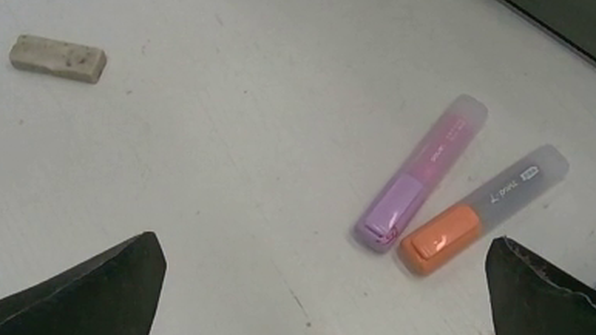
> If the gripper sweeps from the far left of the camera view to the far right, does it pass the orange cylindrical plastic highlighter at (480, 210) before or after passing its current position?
after
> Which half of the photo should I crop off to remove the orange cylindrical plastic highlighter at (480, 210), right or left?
right
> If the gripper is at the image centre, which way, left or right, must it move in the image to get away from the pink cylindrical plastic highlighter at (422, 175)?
left
